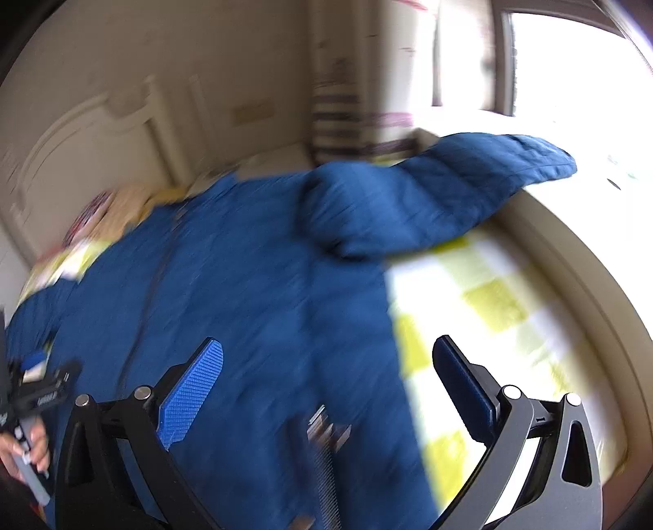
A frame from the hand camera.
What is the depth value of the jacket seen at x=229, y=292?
20.7 cm.
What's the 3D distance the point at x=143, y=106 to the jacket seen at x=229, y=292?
107.3 cm.
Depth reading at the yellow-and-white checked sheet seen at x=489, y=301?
17.2 cm.
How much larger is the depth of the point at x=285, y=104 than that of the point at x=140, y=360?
71.5 cm.
